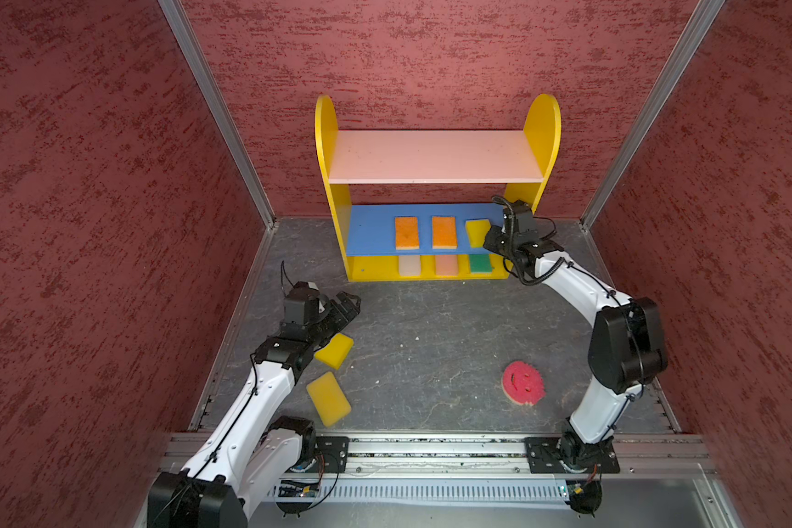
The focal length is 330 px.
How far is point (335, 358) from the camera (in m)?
0.88
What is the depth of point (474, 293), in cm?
104.3
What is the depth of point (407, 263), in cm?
106.6
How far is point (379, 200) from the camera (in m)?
1.20
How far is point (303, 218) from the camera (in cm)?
124.6
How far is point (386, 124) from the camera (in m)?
0.98
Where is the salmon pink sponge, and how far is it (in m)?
(446, 264), 1.070 m
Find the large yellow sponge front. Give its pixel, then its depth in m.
(331, 402), 0.810 m
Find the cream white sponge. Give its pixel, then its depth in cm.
(410, 264), 106.0 cm
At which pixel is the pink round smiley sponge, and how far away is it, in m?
(522, 383), 0.829 m
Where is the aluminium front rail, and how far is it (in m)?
(471, 457), 0.762 m
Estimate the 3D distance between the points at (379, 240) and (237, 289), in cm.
49.3
